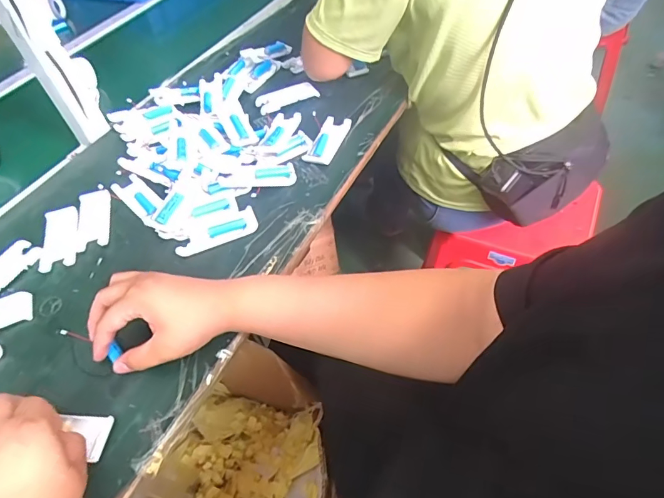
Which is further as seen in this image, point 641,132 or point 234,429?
point 641,132

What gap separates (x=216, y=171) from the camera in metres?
0.59

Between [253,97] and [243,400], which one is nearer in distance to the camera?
[253,97]

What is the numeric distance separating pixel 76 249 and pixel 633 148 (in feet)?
6.06

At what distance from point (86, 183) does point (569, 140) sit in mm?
744

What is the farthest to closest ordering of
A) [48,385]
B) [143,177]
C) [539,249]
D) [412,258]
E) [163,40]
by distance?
[412,258]
[163,40]
[539,249]
[143,177]
[48,385]

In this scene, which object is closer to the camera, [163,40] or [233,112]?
[233,112]

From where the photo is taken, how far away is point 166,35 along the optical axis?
1.18 meters

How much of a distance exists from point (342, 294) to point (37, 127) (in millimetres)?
659

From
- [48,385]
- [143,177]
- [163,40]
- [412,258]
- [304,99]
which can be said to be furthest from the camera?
[412,258]

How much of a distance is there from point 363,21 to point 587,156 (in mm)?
417

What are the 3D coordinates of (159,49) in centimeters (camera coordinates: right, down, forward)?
(-47.0, -54.5, 117.5)

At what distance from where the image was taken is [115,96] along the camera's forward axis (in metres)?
1.22

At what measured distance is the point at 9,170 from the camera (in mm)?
710

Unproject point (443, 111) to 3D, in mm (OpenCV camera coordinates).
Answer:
(173, -214, 669)

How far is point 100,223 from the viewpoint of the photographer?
0.58 metres

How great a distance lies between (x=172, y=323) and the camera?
0.42m

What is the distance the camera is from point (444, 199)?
0.80 m

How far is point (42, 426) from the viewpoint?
335mm

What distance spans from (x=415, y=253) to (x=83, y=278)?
1.13 metres

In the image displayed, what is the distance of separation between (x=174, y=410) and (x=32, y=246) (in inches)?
12.76

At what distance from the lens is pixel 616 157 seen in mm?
1609

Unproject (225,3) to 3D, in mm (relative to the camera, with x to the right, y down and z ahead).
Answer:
(-325, -751, 1314)
